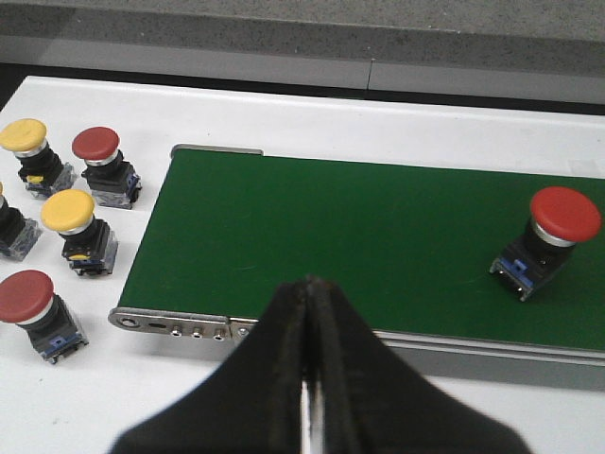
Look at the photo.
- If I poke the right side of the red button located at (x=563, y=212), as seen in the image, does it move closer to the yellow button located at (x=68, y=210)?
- yes
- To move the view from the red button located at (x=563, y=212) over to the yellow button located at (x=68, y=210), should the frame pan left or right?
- left
